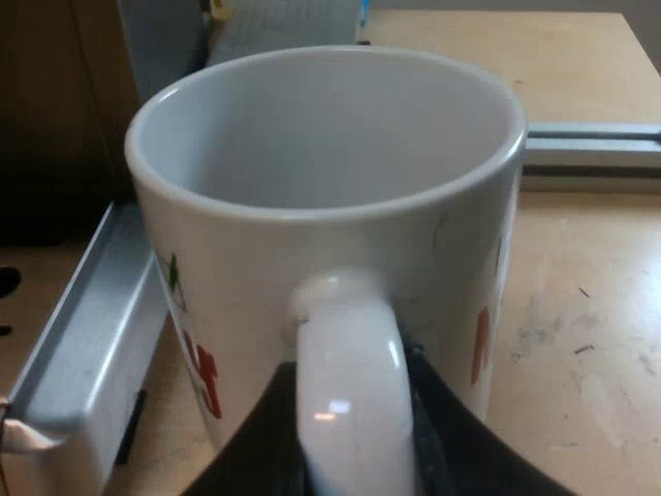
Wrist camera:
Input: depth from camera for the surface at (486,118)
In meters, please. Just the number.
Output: 0.142
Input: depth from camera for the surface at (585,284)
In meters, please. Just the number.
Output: 0.316
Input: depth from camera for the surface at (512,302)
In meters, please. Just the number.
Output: 0.309
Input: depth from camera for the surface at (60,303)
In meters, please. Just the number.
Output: 0.236
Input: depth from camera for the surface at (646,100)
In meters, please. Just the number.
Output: 0.447
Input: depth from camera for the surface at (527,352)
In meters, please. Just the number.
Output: 0.286
